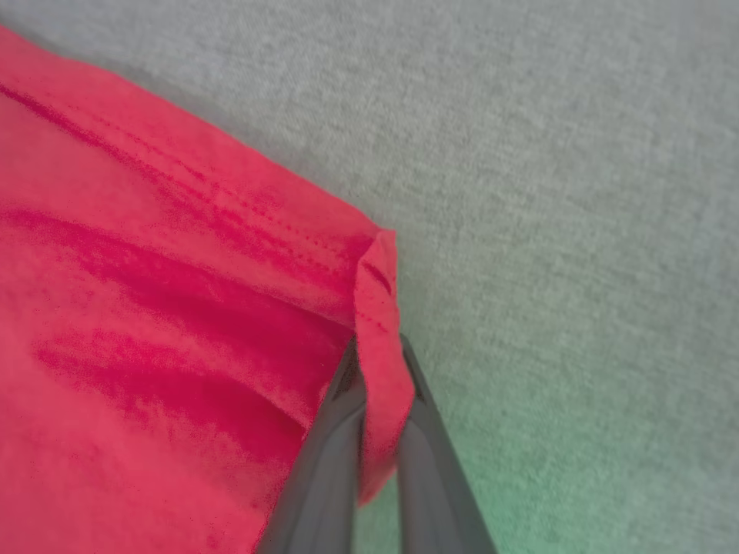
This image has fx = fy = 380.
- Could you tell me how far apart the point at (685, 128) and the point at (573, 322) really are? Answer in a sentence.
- A straight line from the point at (685, 128) to the point at (573, 322) would be 6.6cm long.
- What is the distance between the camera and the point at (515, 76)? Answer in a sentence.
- The z-distance from the camera to the point at (515, 76) is 10.9cm.
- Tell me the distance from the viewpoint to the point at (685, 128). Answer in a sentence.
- Looking through the camera, the point at (685, 128) is about 10.7cm away.
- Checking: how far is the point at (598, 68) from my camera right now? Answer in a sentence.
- Along the camera's viewing axis, the point at (598, 68) is 10.8cm out.
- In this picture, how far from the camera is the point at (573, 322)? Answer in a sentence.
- From the look of it, the point at (573, 322) is 10.4cm from the camera.
